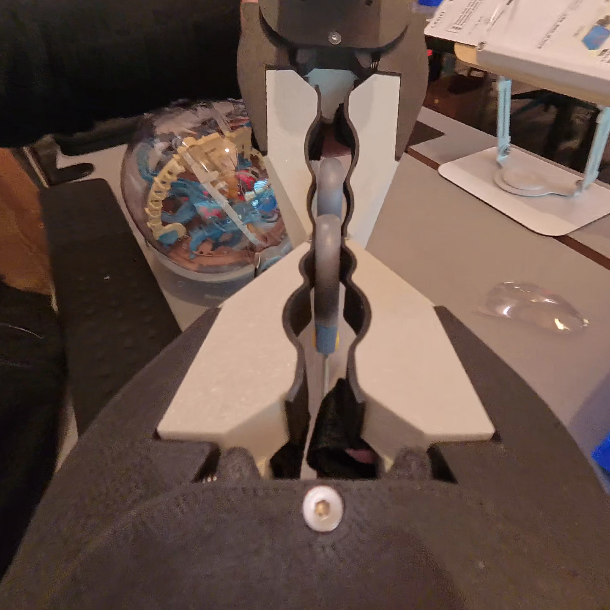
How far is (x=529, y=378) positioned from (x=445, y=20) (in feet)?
1.74

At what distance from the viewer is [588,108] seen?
214.6 centimetres

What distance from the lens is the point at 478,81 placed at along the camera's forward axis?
7.152 feet

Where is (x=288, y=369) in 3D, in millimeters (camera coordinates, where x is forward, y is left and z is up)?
(78, 3, -14)

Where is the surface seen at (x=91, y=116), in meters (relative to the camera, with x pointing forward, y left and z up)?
(0.355, 0.222, 0.200)

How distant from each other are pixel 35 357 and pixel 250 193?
8.93 inches

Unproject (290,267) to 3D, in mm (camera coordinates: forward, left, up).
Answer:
(111, 4, 13)

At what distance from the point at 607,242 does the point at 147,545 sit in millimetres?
542

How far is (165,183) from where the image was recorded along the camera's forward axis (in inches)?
12.03

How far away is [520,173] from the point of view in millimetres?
494

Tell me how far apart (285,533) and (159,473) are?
0.081ft

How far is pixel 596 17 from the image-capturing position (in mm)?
327

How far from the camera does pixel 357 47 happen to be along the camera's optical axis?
14.9 cm

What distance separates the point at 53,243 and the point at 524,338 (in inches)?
22.52

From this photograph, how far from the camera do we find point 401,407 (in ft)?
0.23

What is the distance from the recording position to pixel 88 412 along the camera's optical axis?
0.30m

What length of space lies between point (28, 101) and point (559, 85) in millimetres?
551

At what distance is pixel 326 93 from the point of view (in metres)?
0.18
